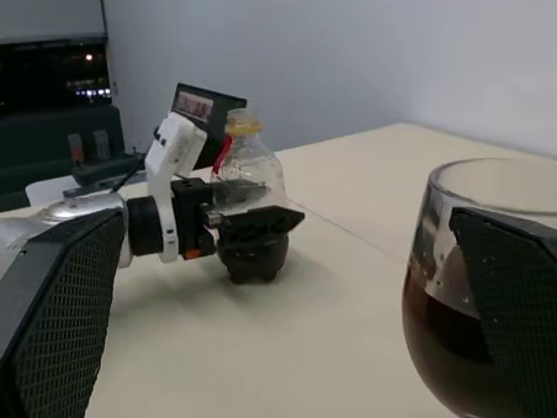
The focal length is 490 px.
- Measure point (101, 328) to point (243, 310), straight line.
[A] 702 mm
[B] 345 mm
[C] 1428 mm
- B
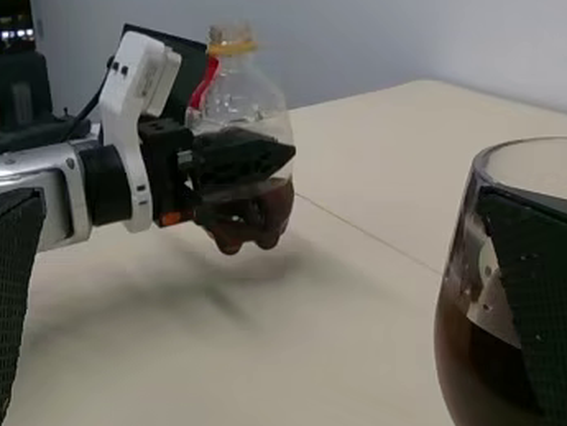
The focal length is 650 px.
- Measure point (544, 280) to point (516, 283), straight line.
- 8 mm
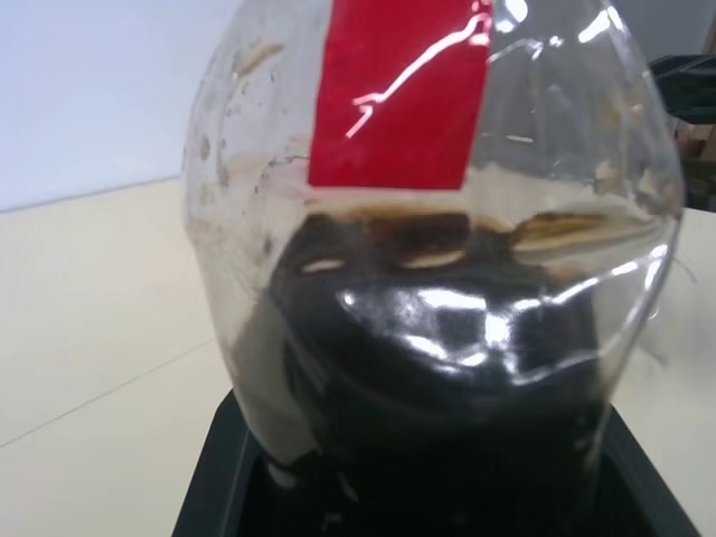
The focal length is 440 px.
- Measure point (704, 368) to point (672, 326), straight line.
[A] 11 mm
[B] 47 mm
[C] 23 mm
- B
